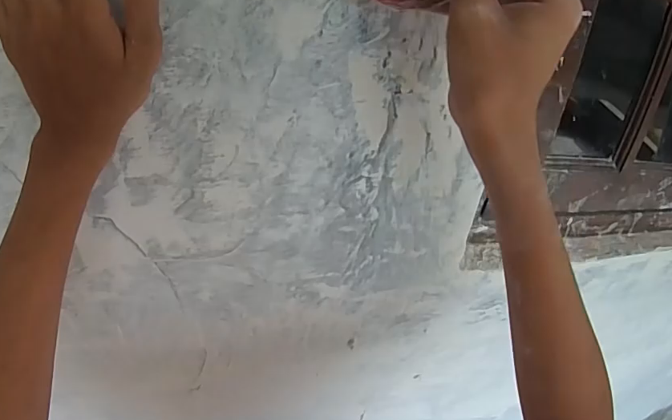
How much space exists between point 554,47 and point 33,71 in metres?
0.275

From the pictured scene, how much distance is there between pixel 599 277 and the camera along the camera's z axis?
0.549m

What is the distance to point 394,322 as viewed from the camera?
50.6 centimetres

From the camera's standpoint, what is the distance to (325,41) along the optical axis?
299 millimetres

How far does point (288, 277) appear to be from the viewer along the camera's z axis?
428mm

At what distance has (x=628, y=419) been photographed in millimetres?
1102

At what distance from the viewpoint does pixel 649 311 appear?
26.67 inches

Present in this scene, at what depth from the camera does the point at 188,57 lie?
282 mm

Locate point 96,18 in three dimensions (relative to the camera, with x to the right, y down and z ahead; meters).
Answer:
(-0.118, -0.099, 0.214)

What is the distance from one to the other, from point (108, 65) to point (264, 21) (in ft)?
0.318

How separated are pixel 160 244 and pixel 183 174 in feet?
0.227

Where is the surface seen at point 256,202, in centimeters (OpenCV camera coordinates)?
(-6.0, -0.6, 36.6)

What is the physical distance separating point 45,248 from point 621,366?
95.2cm

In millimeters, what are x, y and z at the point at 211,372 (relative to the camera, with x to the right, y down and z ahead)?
(-134, 178, 504)

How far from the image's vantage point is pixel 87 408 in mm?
520

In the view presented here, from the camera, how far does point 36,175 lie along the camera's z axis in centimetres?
24.7
